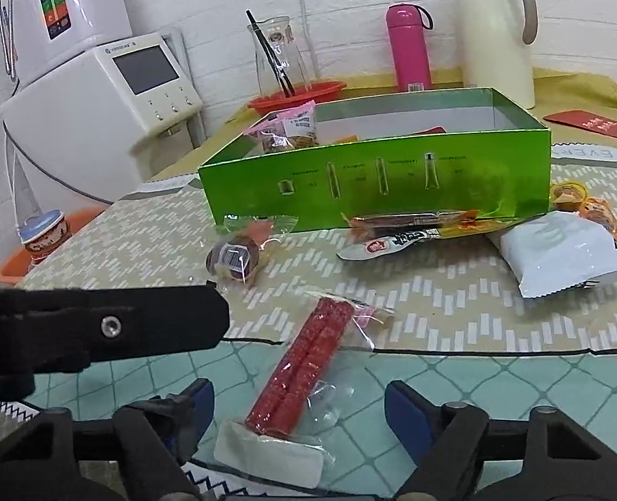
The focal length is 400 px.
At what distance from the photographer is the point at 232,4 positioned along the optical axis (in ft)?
2.470

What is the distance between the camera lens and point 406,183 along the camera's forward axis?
293 mm

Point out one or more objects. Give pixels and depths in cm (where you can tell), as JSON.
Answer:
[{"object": "glass carafe", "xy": [298, 86]}, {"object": "orange-and-white wrapper", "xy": [403, 236], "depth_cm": 25.6}, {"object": "white pouch", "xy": [564, 258], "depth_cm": 18.4}, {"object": "white appliance", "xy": [104, 106], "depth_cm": 69.0}, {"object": "green open box", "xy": [376, 182], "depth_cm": 29.8}, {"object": "cream thermos jug", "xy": [496, 35], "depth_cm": 54.8}]

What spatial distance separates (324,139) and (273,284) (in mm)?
277

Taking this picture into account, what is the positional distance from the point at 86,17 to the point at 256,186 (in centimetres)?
66.3

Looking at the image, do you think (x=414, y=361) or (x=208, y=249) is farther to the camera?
(x=208, y=249)

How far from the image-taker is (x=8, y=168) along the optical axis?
0.868 meters

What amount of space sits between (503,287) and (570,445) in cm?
16.5

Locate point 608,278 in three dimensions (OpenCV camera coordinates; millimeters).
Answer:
(163, 11, 177)

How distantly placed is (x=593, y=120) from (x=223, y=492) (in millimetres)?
655

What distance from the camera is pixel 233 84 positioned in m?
0.854

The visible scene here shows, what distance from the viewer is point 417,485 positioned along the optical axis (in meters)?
0.058

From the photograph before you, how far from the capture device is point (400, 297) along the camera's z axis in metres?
0.236

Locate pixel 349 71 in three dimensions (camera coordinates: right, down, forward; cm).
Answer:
(8.3, -36.9, 77.3)

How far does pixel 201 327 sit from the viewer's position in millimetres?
112

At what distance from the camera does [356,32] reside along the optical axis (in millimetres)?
725

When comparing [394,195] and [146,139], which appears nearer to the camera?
[394,195]

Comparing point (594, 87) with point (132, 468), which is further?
point (594, 87)
